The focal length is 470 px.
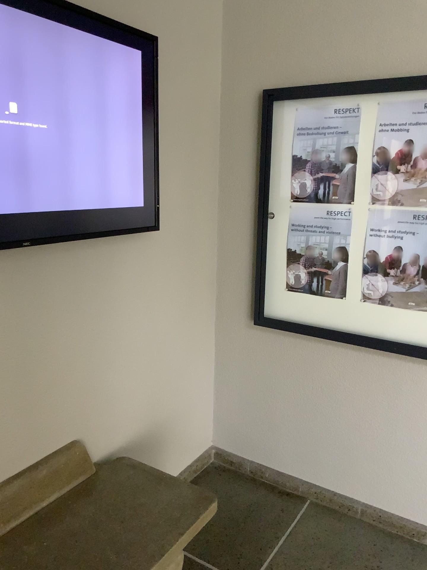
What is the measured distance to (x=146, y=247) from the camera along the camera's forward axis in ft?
6.76

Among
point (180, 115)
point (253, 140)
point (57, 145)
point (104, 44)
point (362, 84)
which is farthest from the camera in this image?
point (253, 140)

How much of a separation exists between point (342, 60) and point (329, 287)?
0.99 metres

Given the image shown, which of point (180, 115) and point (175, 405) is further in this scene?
point (175, 405)

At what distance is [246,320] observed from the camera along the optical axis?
98.1 inches

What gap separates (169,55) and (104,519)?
1.80m

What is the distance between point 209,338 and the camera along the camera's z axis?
260cm

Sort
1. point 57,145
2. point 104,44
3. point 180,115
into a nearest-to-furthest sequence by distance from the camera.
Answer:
point 57,145 < point 104,44 < point 180,115

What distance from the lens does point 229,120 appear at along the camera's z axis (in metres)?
2.35

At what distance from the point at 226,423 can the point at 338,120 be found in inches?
66.9

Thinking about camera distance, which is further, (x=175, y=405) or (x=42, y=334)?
(x=175, y=405)

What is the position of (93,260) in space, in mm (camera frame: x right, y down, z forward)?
(-455, -69, 1803)

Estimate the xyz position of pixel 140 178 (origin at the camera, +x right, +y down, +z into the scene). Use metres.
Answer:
(-0.28, -0.39, 1.83)

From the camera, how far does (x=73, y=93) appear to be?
1518 millimetres

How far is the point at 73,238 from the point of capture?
1628 mm

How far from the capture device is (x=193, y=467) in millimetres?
2629

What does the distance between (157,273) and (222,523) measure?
120cm

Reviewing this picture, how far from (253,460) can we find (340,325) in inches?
37.4

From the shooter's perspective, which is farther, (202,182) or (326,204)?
(202,182)

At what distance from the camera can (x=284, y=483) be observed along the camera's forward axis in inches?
97.3

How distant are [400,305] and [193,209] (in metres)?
1.05

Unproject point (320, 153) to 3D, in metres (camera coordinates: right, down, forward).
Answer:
(0.48, -0.56, 2.13)

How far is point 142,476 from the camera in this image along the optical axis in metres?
1.83
